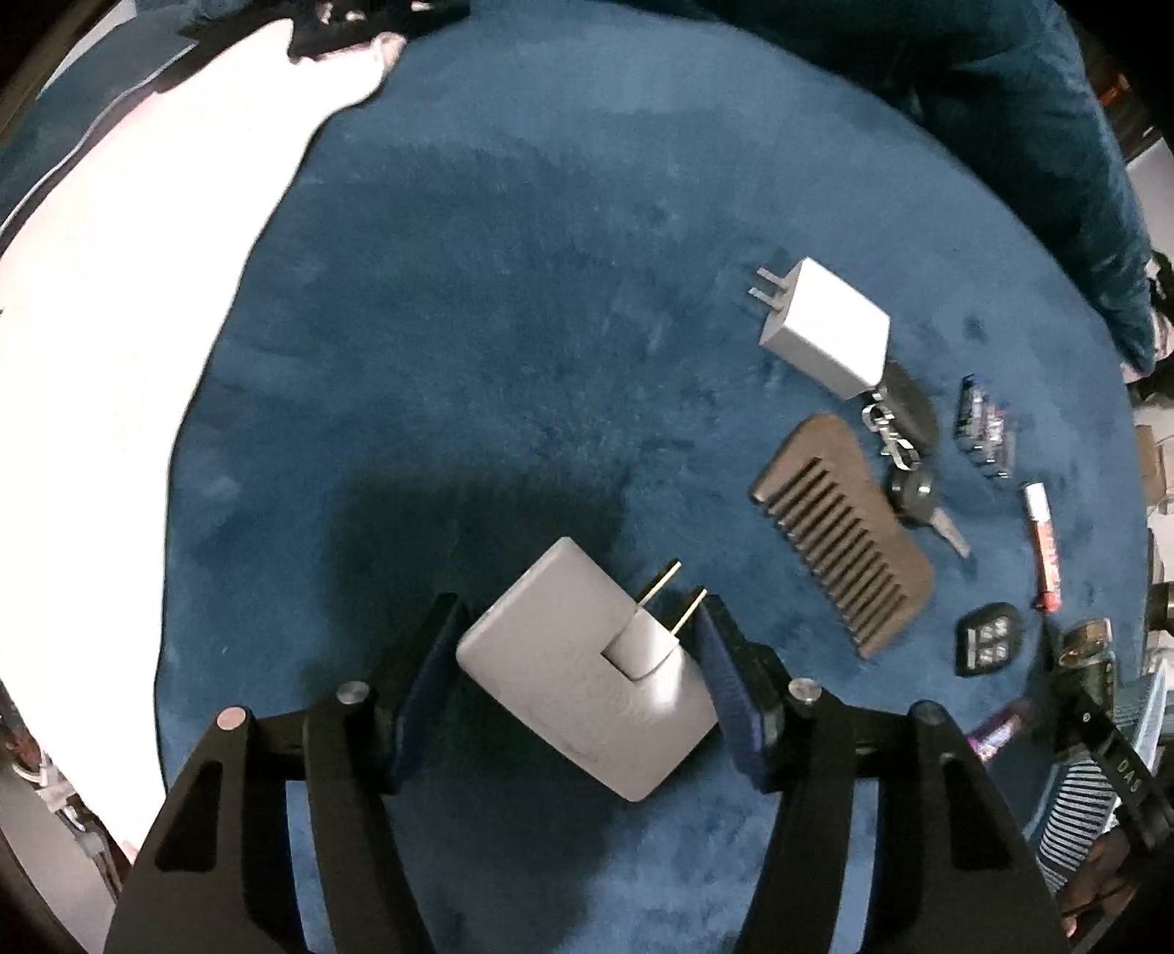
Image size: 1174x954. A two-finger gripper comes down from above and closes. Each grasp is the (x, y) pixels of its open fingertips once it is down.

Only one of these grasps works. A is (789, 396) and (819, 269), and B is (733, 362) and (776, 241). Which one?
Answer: A

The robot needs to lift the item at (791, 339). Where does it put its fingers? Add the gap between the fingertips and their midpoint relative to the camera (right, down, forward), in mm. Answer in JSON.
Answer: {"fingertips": [[749, 294], [884, 381]], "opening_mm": 79, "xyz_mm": [107, -69, 176]}

